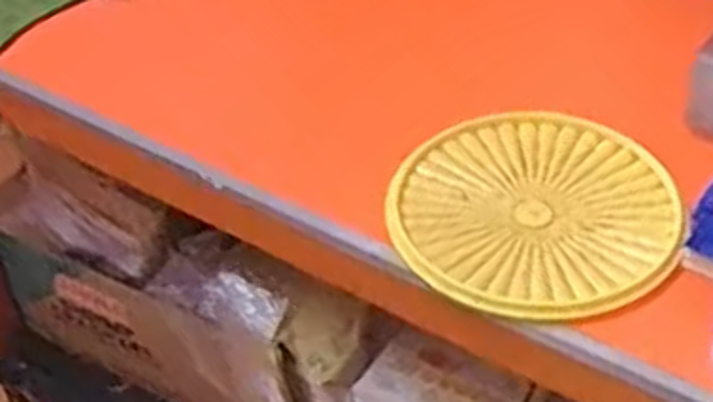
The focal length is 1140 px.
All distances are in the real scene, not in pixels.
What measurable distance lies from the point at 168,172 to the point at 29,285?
719 mm

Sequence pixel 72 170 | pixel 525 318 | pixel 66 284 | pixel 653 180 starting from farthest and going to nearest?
1. pixel 66 284
2. pixel 72 170
3. pixel 653 180
4. pixel 525 318

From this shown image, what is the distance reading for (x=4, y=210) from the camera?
1.694 meters

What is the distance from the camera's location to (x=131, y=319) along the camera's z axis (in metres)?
1.638

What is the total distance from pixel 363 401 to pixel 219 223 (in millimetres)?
311

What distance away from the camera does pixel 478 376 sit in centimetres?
131.4

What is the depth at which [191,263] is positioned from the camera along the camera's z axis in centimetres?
145.0

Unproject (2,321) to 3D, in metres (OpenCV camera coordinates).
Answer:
(-0.590, 0.202, 1.884)

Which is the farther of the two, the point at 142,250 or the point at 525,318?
the point at 142,250

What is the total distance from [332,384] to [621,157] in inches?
17.16

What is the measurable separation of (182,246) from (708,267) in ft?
2.341

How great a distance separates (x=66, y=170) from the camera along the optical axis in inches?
59.96

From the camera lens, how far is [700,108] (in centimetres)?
111.9

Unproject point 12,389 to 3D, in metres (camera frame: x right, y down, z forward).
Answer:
(-0.571, 0.313, 1.874)

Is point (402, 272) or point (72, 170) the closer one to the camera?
point (402, 272)

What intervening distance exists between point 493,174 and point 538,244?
9.2 cm

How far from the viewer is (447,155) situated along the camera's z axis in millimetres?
1103

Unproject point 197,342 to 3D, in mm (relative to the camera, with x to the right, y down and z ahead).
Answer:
(-203, 180, 1448)

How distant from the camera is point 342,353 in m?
1.312

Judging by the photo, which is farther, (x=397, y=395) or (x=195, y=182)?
(x=397, y=395)

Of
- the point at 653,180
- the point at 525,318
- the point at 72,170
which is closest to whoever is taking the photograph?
the point at 525,318

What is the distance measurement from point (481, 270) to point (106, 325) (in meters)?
0.845

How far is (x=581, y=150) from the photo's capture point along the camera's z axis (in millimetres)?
1101
